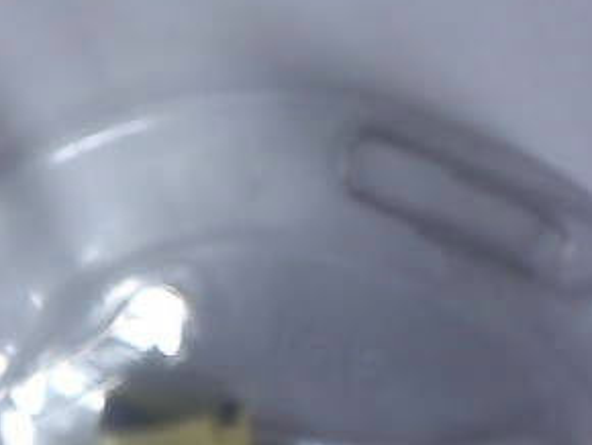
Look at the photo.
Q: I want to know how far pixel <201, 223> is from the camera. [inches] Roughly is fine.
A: 4 inches
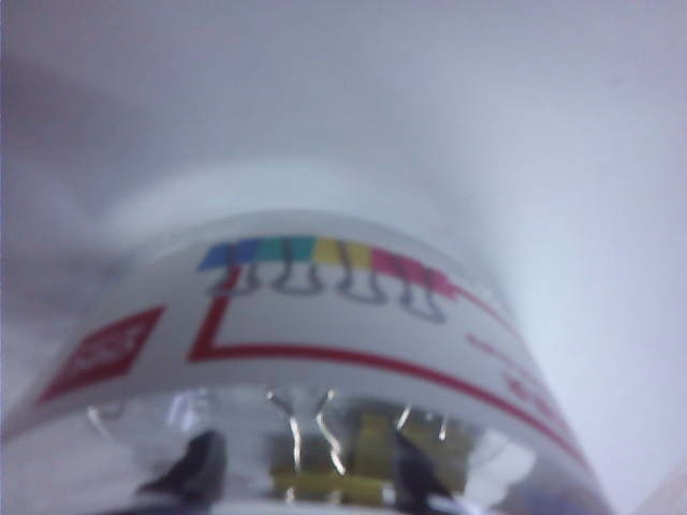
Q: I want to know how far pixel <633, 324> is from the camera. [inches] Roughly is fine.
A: 4 inches
